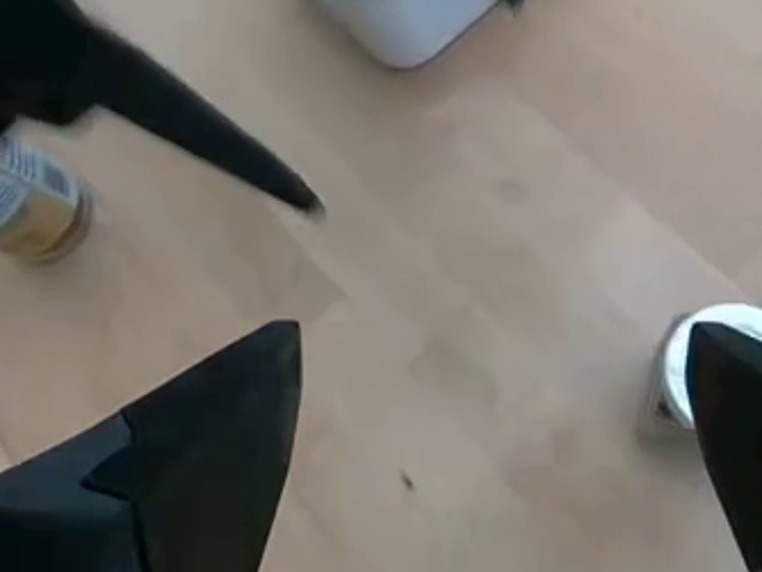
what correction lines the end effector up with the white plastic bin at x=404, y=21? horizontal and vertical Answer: 21 mm left, 20 mm up.
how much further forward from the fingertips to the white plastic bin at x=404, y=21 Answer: 287 mm.
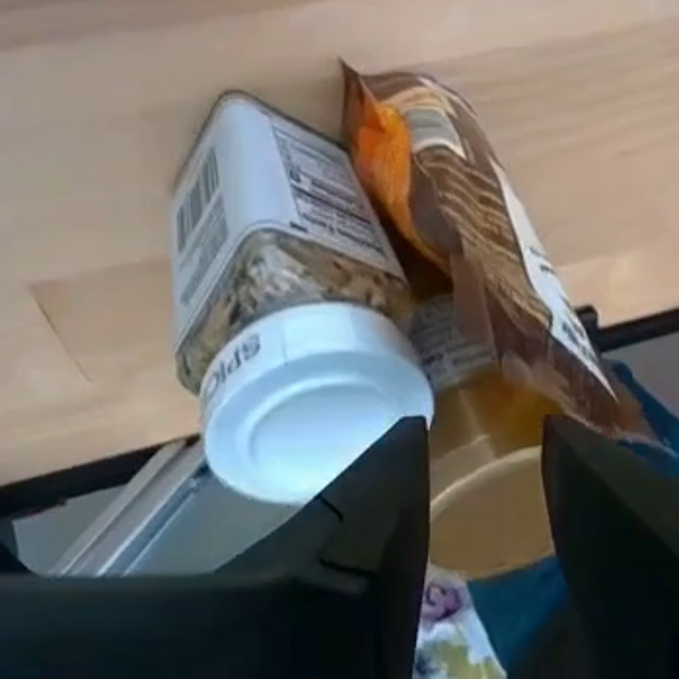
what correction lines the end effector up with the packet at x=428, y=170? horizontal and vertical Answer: 8 mm left, 42 mm up.
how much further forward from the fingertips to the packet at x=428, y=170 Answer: 45 mm.
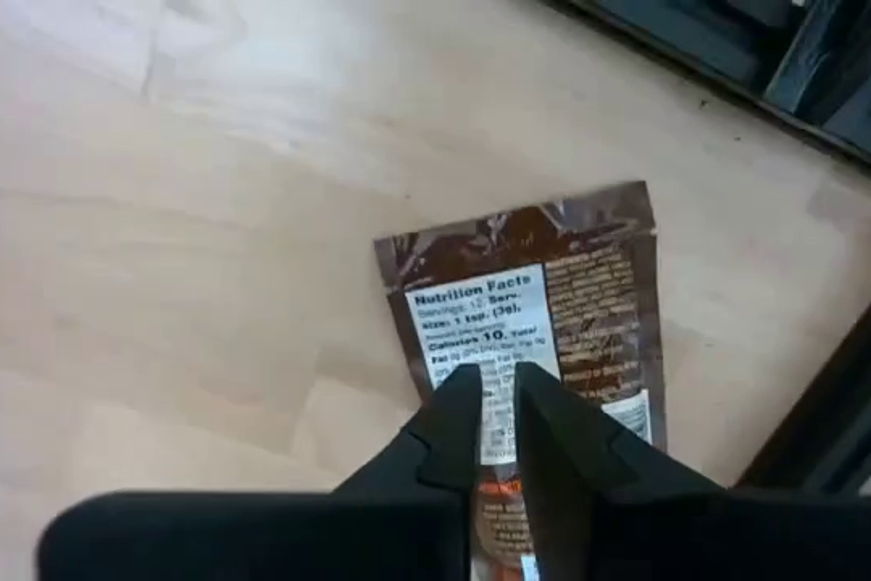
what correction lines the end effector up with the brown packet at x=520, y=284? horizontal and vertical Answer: 12 mm right, 3 mm up.
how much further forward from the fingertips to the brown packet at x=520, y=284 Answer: 50 mm.
